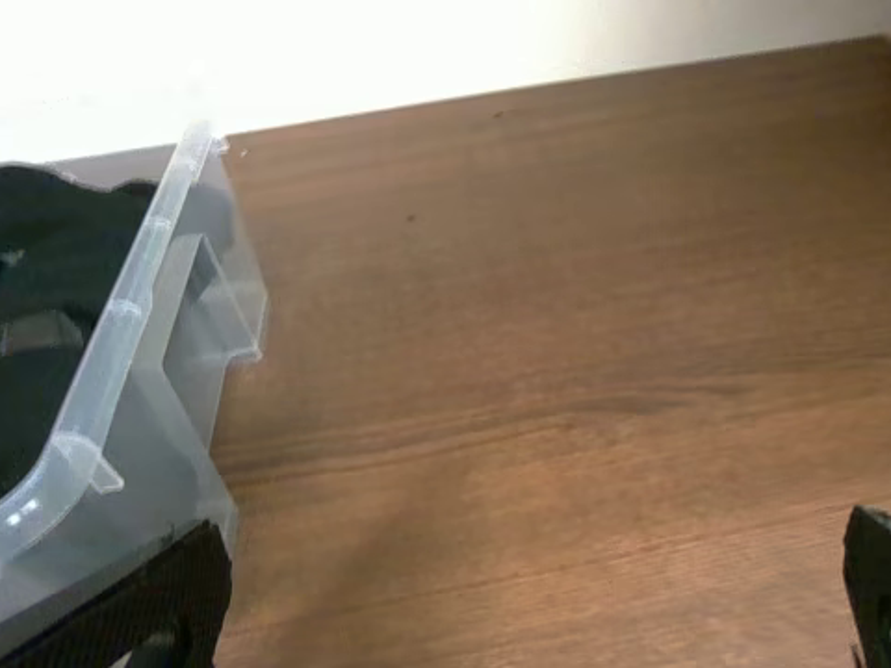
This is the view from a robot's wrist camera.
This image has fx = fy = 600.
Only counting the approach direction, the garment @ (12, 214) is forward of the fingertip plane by 20.0 centimeters.
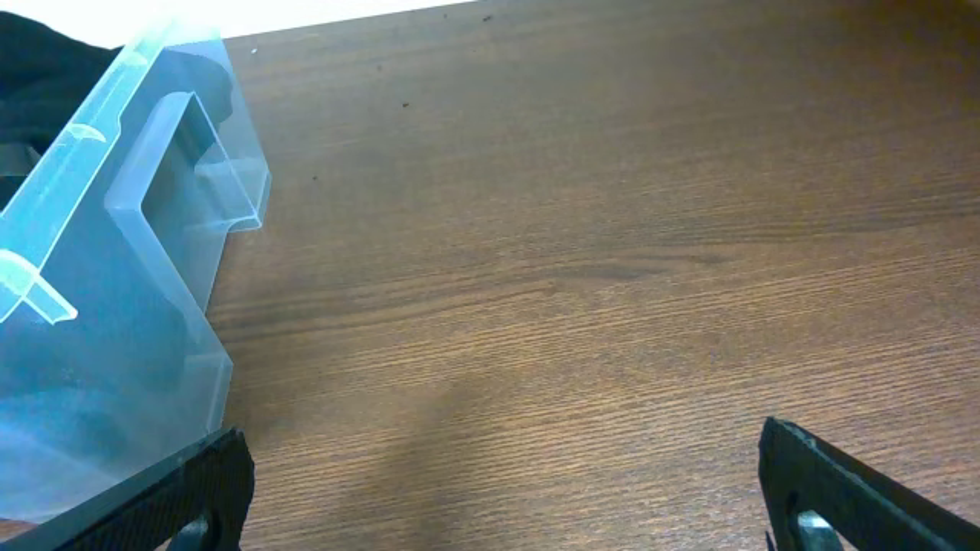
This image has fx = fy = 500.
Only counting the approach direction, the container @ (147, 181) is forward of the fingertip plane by 12.1 centimeters.
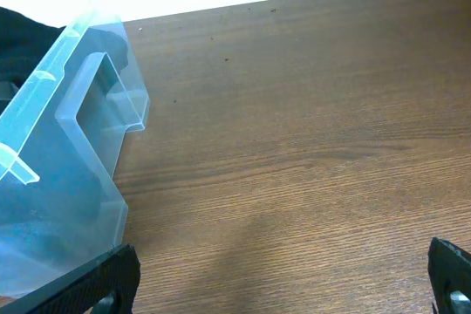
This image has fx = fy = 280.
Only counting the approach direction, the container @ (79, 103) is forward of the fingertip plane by 12.1 centimeters.
